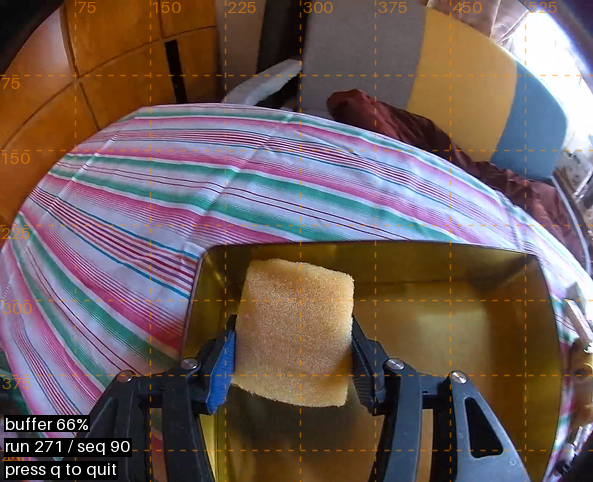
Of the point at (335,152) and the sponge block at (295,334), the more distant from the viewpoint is the point at (335,152).
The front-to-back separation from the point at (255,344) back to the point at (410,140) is 8.2 inches.
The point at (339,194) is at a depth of 7.8 inches.
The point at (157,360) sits 5.0 inches from the camera.
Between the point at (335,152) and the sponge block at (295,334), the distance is 8.2 inches.
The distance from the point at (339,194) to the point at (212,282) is 5.4 inches.
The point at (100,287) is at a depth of 5.9 inches.
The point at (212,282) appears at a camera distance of 4.8 inches.
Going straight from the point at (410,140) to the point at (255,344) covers 15.0 inches.
